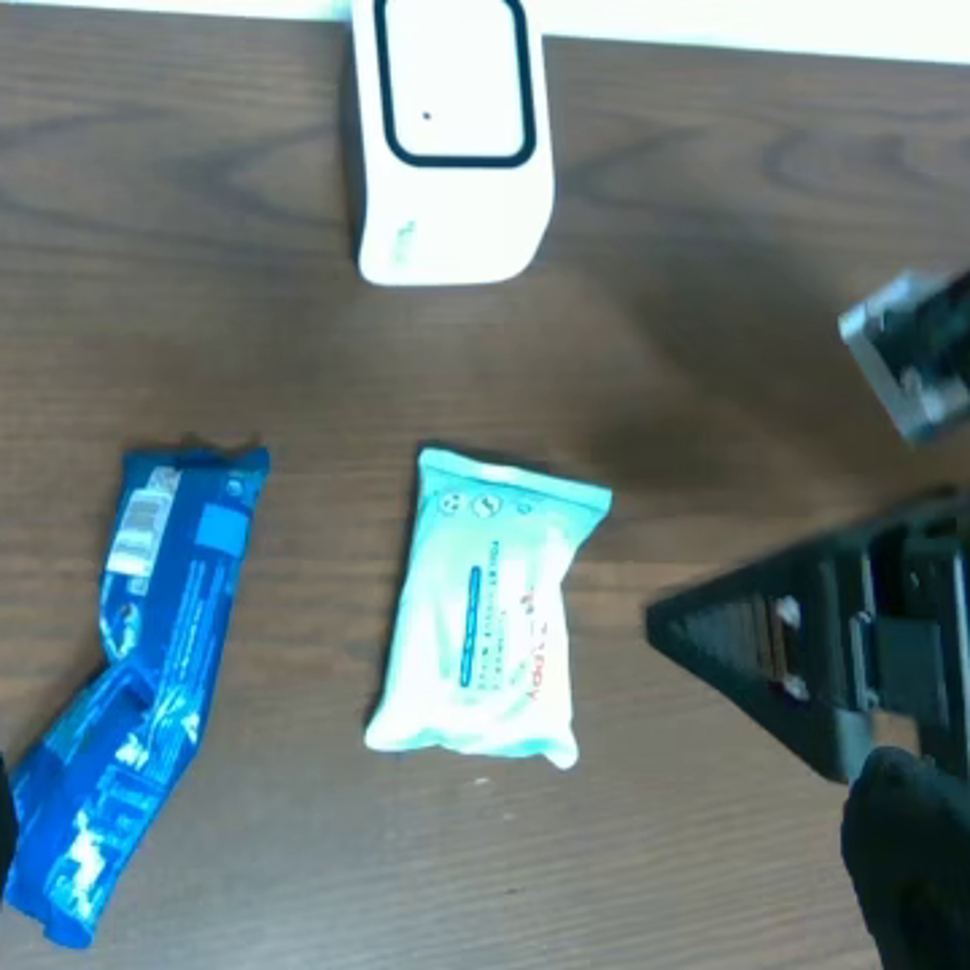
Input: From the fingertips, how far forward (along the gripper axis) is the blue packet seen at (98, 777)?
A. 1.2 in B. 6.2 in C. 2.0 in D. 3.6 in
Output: B
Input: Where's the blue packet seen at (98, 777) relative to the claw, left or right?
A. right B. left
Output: B
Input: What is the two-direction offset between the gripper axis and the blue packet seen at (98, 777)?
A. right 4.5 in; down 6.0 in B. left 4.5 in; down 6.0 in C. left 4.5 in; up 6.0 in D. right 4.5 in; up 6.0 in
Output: B
